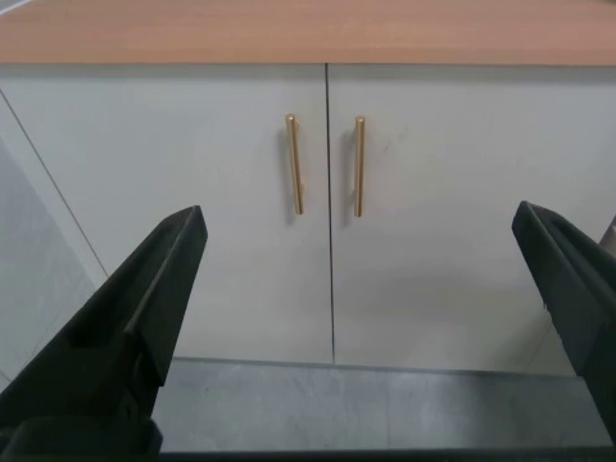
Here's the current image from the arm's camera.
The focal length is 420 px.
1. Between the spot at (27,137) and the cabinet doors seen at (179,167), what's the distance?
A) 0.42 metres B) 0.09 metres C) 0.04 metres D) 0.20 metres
D) 0.20 metres
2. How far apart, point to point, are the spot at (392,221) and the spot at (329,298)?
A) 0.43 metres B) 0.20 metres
B) 0.20 metres
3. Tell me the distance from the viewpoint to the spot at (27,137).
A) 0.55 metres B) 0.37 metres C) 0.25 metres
A) 0.55 metres
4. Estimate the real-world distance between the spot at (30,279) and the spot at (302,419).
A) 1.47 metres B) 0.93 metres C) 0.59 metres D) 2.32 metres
C) 0.59 metres
